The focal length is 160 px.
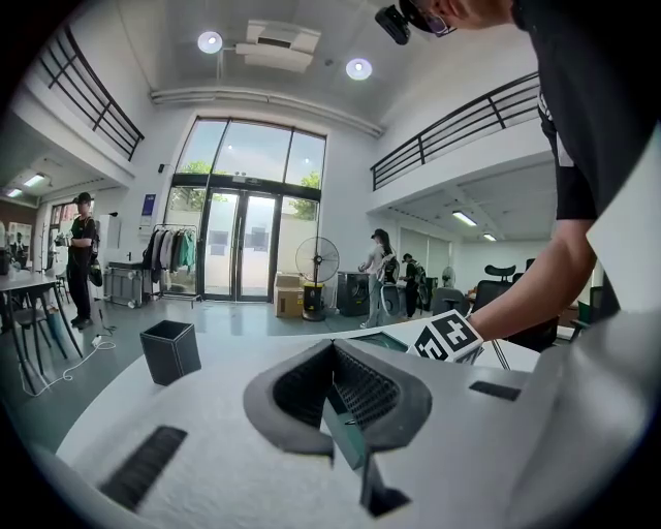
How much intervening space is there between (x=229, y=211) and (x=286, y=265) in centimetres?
179.6

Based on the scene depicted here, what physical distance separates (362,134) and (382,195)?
2.280m

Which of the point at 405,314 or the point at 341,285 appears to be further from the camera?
the point at 405,314

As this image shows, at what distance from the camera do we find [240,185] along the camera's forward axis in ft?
9.926

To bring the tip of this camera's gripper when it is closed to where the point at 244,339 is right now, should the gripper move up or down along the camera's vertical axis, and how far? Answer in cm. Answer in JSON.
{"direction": "down", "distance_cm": 19.9}

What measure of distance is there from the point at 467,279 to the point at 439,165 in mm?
5536

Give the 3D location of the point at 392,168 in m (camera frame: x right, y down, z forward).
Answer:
(1.526, -2.337, 3.362)

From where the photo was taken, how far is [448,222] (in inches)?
175.87

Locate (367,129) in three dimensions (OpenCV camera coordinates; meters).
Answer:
(1.024, -3.809, 3.576)

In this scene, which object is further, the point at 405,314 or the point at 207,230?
the point at 405,314

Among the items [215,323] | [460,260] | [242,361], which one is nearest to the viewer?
[242,361]

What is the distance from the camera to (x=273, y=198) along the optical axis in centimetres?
339.4

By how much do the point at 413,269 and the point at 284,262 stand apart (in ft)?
10.045

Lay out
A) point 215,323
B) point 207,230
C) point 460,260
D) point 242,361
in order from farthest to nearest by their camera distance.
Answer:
point 460,260 > point 207,230 > point 215,323 > point 242,361

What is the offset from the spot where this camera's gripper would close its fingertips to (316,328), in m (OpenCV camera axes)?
(-0.244, 0.998, 2.310)

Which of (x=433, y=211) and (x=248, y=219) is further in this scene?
(x=433, y=211)

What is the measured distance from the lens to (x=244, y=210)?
3.156m

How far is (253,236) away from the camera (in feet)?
10.741

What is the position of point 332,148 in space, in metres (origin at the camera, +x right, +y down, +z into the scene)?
(0.025, -3.061, 3.592)

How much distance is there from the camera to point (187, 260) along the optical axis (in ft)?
7.658

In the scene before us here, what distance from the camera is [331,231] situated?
3693 millimetres

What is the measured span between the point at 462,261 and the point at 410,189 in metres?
5.146

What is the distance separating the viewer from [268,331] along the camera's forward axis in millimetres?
2122

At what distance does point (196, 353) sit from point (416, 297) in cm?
433.2

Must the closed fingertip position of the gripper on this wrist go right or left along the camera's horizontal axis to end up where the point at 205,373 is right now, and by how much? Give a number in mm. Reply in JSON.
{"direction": "left", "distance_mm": 303}

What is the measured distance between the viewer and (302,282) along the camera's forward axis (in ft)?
11.156

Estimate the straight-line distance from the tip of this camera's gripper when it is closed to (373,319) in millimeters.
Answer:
2658
